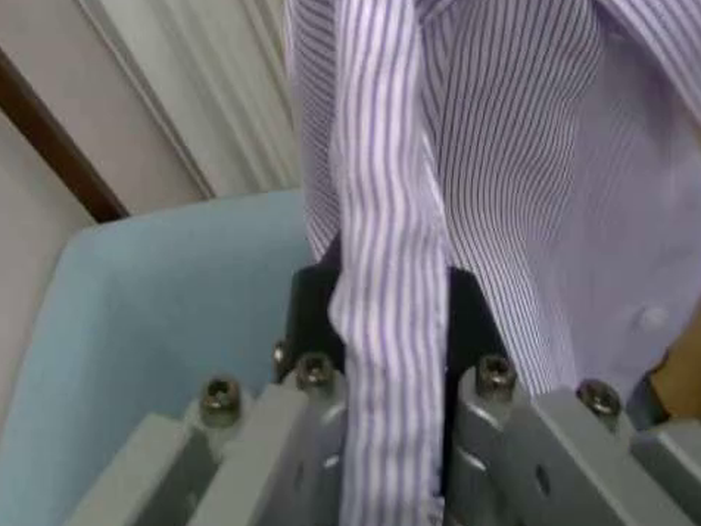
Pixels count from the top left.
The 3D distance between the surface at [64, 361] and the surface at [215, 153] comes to seventy-five centimetres.
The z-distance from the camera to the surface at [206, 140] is one hundred twenty-eight centimetres.
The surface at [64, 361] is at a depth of sixty-two centimetres.
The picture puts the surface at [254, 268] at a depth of seventy centimetres.
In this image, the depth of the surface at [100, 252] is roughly seventy centimetres.
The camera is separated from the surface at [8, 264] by sixty-three centimetres.
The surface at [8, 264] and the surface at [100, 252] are twelve centimetres apart.
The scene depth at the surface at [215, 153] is one hundred thirty centimetres.
